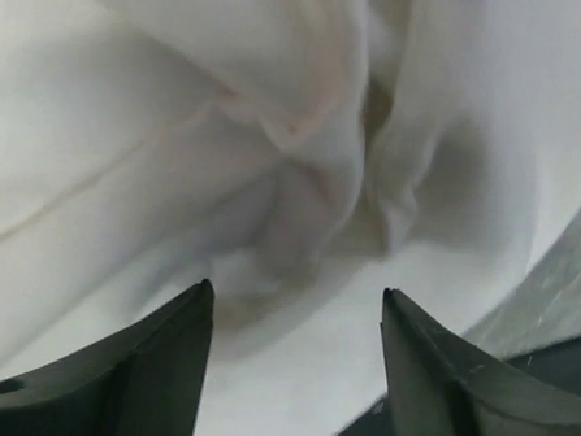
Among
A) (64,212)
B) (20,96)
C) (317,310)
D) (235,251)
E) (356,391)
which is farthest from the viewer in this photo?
(356,391)

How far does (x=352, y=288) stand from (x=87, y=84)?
10.3cm

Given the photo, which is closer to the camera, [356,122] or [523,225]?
[356,122]

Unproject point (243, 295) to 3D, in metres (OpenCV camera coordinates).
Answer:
(-0.015, 0.025, 0.166)

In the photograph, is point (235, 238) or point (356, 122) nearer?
point (356, 122)

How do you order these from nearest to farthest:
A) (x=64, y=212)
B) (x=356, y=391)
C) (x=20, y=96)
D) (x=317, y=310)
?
(x=20, y=96) < (x=64, y=212) < (x=317, y=310) < (x=356, y=391)

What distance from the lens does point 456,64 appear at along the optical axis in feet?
0.385

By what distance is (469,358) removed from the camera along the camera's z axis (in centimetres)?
8.9

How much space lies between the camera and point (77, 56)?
0.350 ft

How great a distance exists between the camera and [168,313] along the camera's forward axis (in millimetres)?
119

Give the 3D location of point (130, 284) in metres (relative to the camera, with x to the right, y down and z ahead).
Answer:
(-0.047, 0.020, 0.152)

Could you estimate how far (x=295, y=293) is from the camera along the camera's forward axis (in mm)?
168

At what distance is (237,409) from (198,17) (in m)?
0.166

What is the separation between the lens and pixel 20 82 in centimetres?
10.8

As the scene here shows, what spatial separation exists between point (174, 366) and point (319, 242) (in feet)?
0.190

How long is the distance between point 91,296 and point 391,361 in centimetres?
8.8

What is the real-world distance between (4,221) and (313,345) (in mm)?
114

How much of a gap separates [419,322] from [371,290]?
6.3 cm

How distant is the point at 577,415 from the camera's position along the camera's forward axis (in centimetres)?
3.8

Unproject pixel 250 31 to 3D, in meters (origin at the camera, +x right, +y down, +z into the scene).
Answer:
(-0.008, -0.039, 0.109)

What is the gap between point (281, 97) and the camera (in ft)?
0.392

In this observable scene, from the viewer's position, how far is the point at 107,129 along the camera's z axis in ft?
0.390
